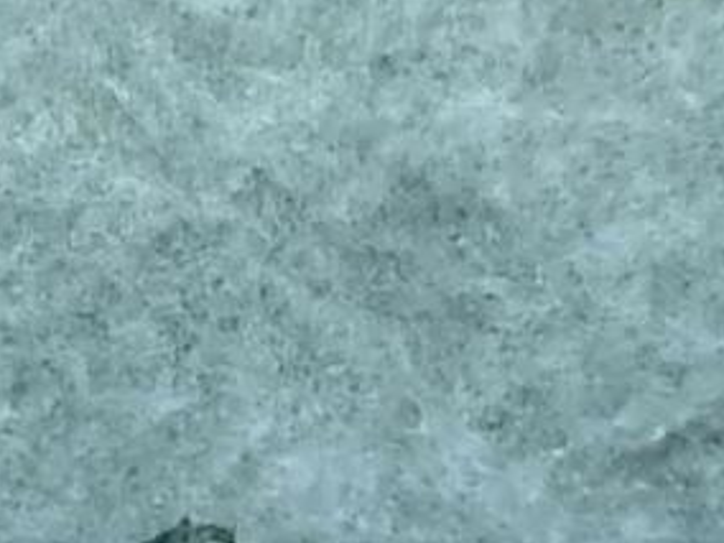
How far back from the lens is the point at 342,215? Around 14.6 cm.
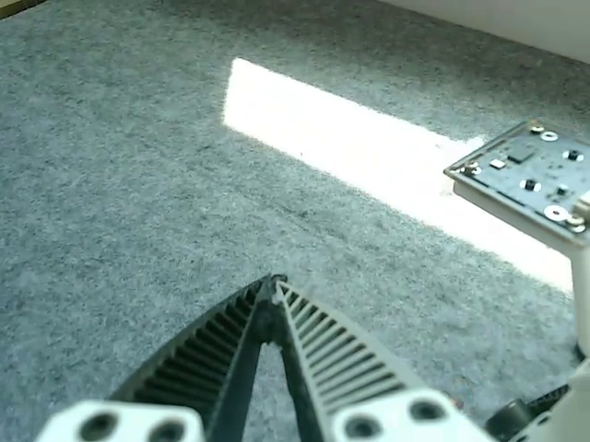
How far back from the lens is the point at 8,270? Around 22.8 cm.
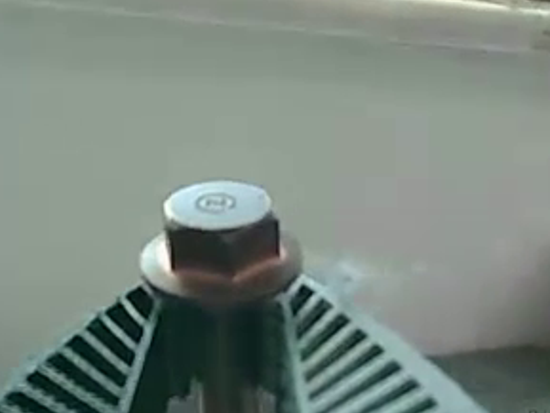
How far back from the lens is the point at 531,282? Around 67.1 cm.
